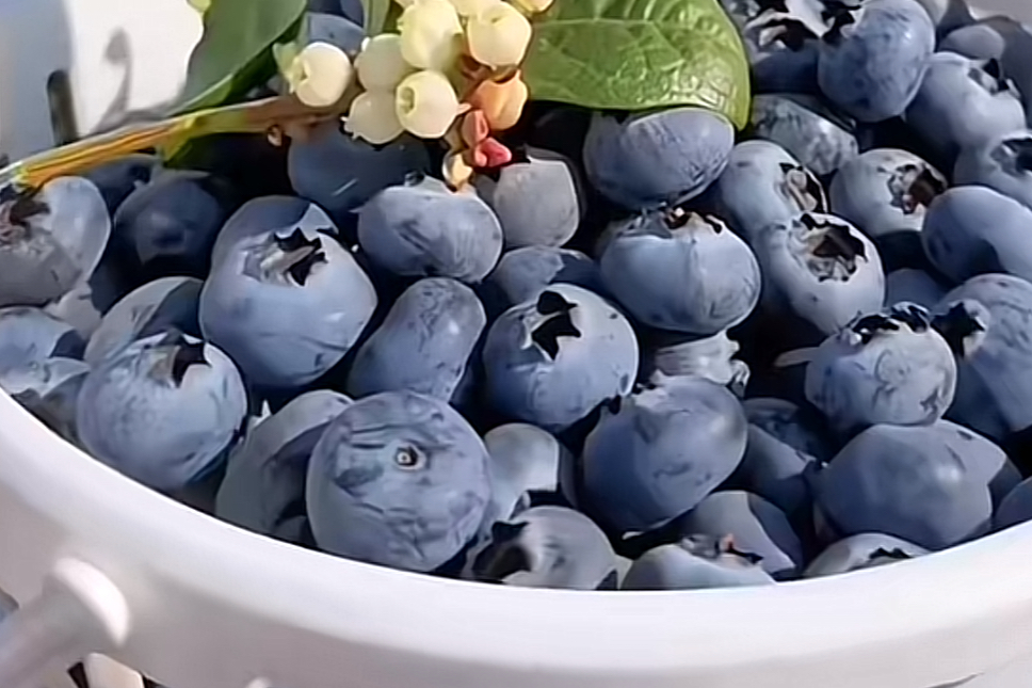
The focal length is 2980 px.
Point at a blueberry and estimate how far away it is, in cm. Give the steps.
Location: (910, 485)
Opposite edges: (811, 488), (1008, 479)
Span in the image = sqrt((1008 - 811)^2 + (488 - 479)^2) = 197 px
Physical span: about 1.7 cm
Distance from the camera = focal length * physical span / span in the image = 2980 * 1.7 / 197 = 25.7 cm
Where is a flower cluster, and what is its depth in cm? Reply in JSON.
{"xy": [437, 49], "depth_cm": 28.3}
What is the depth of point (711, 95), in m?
0.290
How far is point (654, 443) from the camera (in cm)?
26.5
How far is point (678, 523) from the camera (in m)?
0.268
